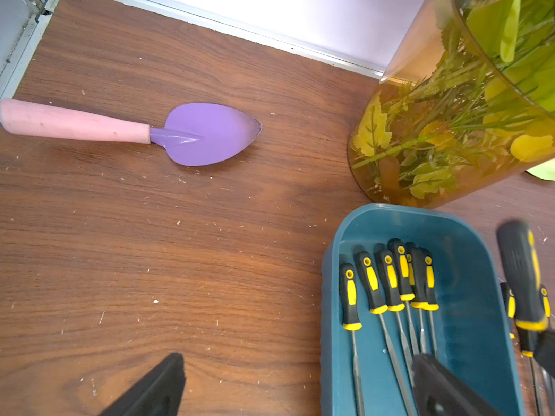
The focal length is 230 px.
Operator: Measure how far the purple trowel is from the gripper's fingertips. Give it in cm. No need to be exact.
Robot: Approximately 24 cm.
